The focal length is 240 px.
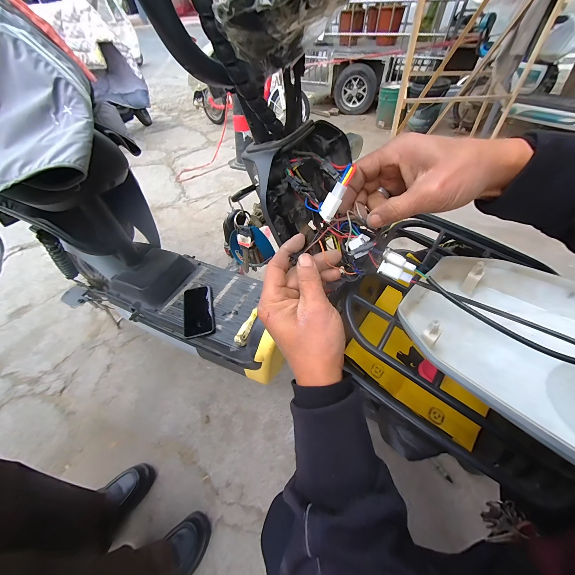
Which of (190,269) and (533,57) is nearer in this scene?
(190,269)

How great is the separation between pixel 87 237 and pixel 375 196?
71.2cm

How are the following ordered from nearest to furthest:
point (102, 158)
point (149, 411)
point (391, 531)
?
point (391, 531)
point (102, 158)
point (149, 411)

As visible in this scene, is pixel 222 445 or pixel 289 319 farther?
pixel 222 445

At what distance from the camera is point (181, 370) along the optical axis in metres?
0.897

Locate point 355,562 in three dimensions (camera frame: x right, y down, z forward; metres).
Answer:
(0.047, 0.191, 0.169)

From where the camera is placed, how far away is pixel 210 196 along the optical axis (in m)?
1.683

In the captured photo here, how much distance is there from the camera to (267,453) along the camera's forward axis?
28.38 inches

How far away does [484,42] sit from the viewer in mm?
1824

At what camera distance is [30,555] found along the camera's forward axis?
34.7 centimetres

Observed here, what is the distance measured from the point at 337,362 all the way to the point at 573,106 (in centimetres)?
259.7

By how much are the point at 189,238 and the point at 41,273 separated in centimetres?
77.4

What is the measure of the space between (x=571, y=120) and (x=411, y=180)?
2462mm

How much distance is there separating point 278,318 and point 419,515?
736mm

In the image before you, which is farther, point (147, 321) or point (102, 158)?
point (147, 321)

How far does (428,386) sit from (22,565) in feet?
1.918

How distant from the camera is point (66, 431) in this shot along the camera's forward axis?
2.614ft

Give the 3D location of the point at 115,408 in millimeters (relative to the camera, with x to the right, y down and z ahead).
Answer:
(-594, 417, 837)

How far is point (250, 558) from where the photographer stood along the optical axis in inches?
22.44

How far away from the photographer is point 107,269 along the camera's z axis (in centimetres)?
78.3

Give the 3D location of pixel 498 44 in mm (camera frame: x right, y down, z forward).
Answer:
(1370, -1576, 1572)

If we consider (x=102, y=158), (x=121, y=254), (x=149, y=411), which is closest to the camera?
(x=102, y=158)

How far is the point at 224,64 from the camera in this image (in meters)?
0.205
